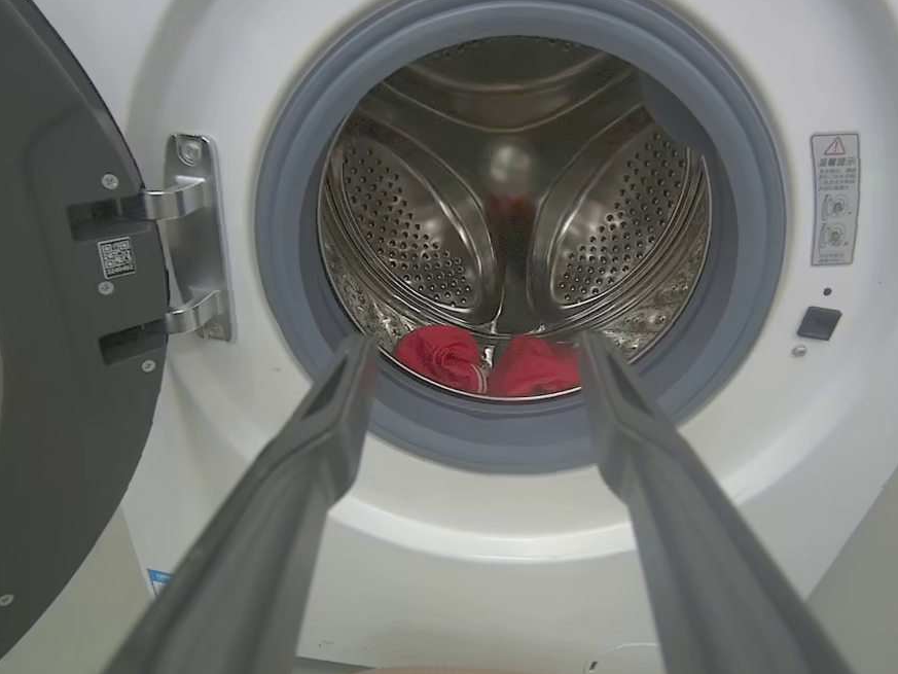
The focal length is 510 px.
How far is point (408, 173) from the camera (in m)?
0.688
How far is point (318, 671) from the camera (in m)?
0.536
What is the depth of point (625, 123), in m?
0.643
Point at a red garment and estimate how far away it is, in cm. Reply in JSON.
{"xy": [437, 350], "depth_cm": 53.1}
